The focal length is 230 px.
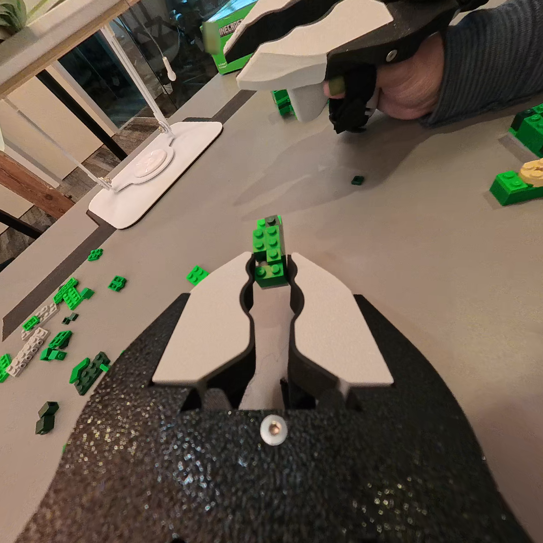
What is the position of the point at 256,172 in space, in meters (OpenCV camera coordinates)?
(-0.018, -0.115, 0.266)

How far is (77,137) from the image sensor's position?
9.118 feet

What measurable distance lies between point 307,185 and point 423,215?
4.12 inches

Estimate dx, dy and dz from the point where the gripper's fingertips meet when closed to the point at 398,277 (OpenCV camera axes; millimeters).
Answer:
(83, 13, 6)

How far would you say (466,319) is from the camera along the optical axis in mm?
126

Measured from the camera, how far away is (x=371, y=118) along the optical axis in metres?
0.240

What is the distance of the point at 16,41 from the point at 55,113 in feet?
11.773

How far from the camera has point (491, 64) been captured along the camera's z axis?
0.163 m

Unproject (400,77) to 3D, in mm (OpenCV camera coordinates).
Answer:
(94, -142, 166)

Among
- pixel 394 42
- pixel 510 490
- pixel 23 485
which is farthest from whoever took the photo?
pixel 23 485

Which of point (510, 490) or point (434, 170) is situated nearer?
point (510, 490)

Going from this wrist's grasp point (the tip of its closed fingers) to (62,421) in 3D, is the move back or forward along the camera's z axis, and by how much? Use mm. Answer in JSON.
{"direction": "forward", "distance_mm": 43}

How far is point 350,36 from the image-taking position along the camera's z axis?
129 millimetres

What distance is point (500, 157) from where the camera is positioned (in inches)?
6.53

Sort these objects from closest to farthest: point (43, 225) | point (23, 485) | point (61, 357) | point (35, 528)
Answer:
point (35, 528)
point (23, 485)
point (61, 357)
point (43, 225)

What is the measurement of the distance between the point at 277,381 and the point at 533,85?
11.13 inches

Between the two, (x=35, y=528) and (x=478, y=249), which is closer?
(x=35, y=528)

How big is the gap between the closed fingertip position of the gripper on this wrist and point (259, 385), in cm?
8.3

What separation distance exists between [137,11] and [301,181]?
3.502 metres

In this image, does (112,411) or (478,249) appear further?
(478,249)

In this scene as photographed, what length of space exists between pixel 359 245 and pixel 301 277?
0.088 meters

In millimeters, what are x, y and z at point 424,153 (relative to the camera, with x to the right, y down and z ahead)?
(129, -99, 193)

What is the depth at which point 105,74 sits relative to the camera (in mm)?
2924

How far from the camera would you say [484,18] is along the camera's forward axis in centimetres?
15.8

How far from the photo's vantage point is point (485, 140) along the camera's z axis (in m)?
0.178

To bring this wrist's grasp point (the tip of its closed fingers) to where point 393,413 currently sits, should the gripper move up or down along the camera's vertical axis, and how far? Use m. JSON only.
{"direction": "down", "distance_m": 0.044}

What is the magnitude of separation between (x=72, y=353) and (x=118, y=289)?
0.235 ft
